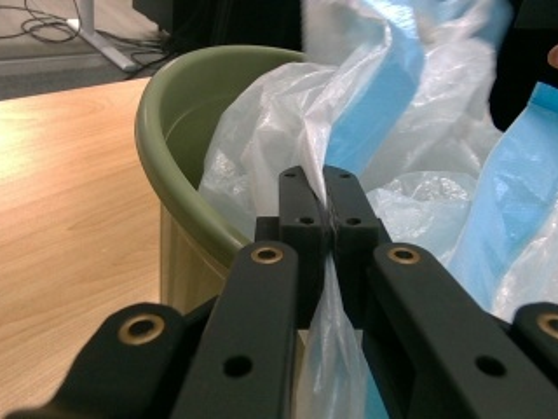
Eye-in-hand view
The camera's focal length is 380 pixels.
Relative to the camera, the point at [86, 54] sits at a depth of 1.77 metres.
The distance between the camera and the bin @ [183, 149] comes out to 0.23 metres.
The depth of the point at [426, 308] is 0.06 metres.
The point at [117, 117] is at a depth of 0.48 metres.
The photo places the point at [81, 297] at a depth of 0.30 metres.
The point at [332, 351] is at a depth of 0.09 metres.
